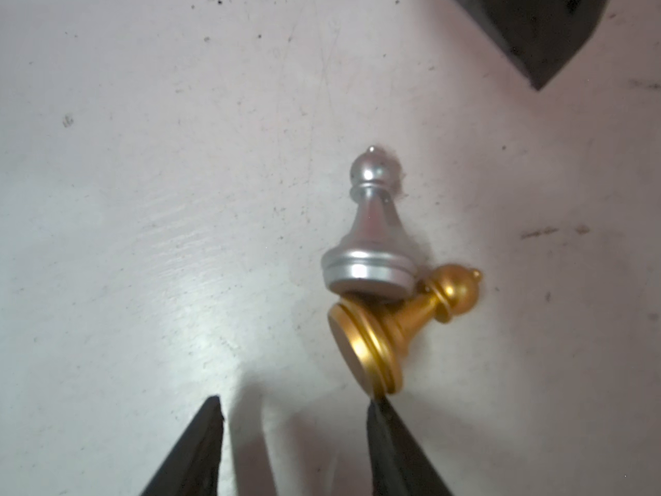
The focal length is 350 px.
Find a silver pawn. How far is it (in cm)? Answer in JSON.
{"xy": [371, 264], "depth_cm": 9.1}
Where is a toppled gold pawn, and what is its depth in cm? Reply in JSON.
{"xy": [375, 329], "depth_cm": 8.7}
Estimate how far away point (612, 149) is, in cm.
10.3
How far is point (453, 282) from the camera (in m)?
0.10
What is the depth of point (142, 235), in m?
0.12
